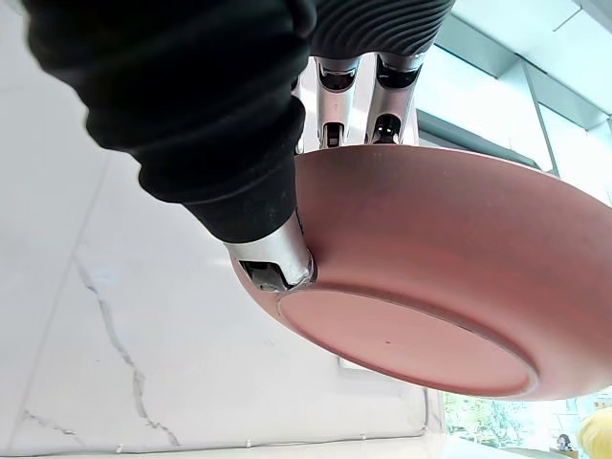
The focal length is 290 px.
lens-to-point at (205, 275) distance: 495 millimeters.
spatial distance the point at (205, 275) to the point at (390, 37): 465 millimeters.
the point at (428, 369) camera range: 223 millimeters.
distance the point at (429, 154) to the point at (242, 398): 496 millimeters.
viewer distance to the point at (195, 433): 432 millimeters.
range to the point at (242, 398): 474 millimeters.
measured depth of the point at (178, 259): 483 millimeters.
